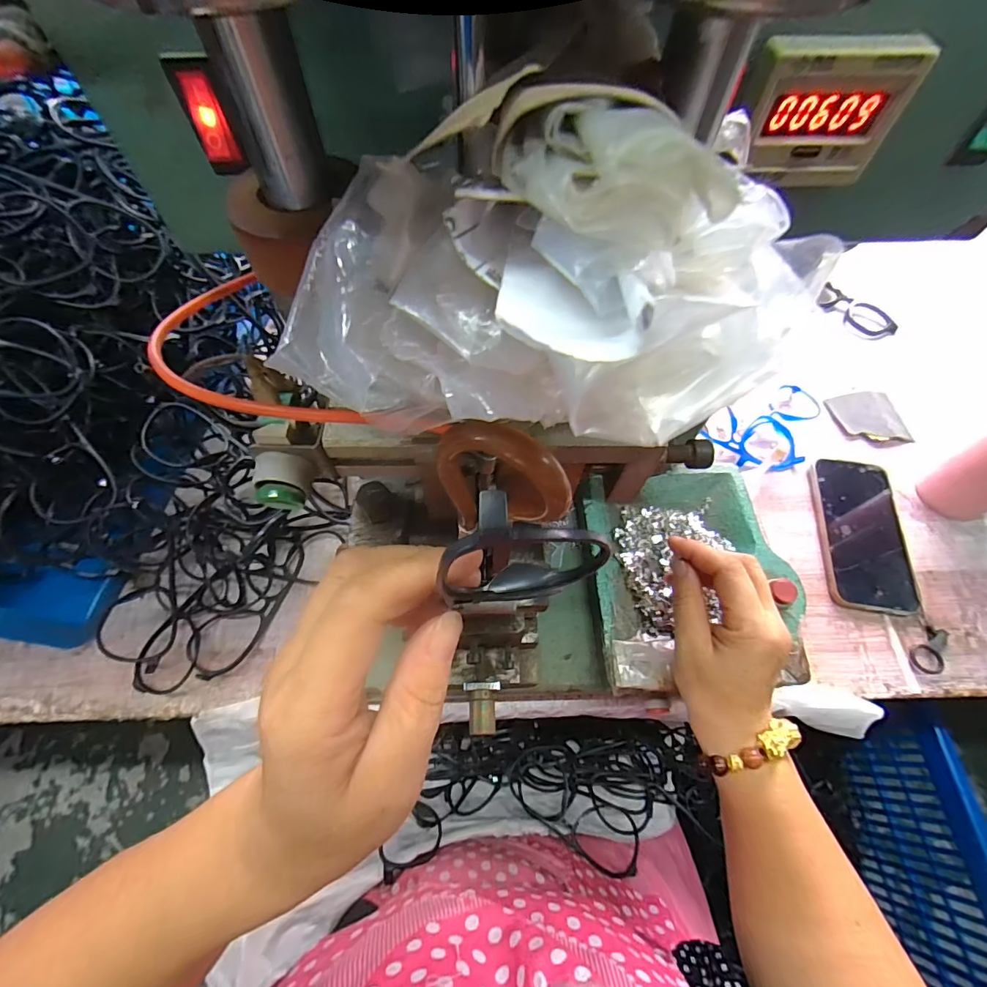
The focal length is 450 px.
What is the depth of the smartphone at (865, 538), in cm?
45.3
